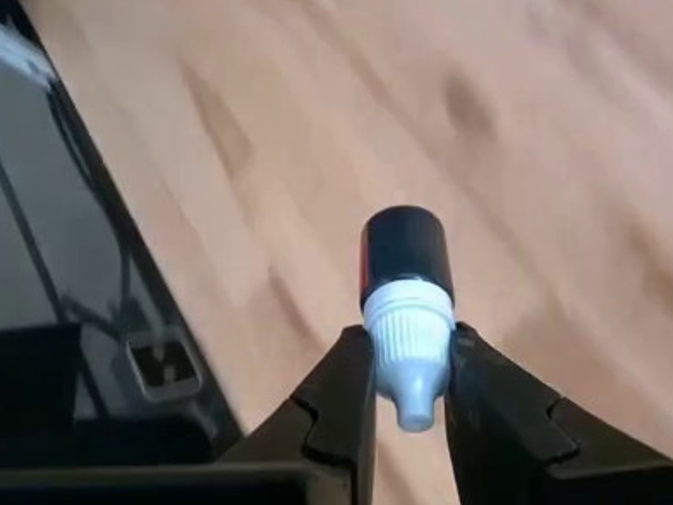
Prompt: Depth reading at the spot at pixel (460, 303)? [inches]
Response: about 11.3 inches

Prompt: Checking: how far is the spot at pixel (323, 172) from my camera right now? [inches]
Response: about 13.4 inches

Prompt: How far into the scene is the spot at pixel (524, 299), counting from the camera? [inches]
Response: about 10.5 inches

